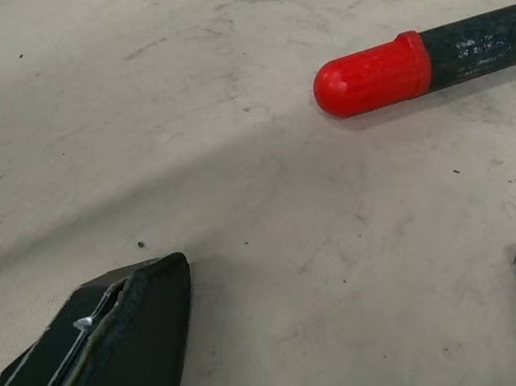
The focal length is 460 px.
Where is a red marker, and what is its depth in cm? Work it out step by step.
Pixel: (417, 64)
Edges: (475, 17), (492, 71)
Span in pixels = sqrt((492 - 475)^2 + (71 - 17)^2) = 57 px
True span: about 1.7 cm
Distance from the camera = focal length * true span / span in pixels = 460 * 1.7 / 57 = 13.7 cm
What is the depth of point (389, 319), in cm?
9.6
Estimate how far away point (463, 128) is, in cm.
13.2
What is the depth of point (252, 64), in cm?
15.4
